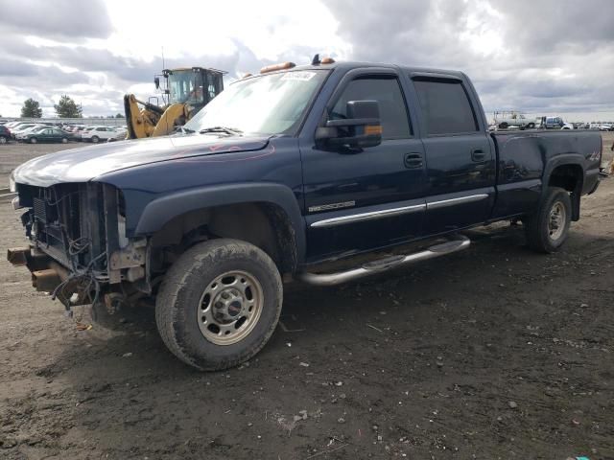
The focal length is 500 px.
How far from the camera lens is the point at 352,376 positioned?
3.31m

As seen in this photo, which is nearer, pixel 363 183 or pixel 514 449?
pixel 514 449

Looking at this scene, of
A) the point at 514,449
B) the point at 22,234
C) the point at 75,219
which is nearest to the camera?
the point at 514,449

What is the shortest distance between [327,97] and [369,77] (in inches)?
24.0

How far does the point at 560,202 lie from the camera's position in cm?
616

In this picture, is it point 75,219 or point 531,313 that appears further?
point 531,313

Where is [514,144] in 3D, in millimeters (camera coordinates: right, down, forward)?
(2182, -902, 5289)

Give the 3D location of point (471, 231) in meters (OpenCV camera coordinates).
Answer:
(2.09, 0.02, 6.39)

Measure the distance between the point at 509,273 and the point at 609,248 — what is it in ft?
5.90

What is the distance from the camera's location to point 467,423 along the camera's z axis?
9.15 feet

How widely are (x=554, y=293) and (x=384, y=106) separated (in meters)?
2.45

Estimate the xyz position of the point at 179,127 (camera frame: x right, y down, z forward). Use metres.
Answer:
(-1.20, -0.96, 4.74)

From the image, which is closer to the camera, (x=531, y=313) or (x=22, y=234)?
(x=531, y=313)

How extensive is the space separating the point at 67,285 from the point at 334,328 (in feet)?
6.63

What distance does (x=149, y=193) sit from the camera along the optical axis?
2977 millimetres

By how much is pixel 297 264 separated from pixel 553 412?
1.87m

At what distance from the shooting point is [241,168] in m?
3.33

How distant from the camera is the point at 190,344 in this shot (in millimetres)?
3197

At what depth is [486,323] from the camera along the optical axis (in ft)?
13.8

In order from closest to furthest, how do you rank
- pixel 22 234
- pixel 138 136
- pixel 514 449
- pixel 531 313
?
pixel 514 449
pixel 531 313
pixel 22 234
pixel 138 136

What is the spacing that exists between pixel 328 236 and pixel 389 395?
4.10 feet

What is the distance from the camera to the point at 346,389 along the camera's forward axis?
315cm

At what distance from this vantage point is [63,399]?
306 centimetres
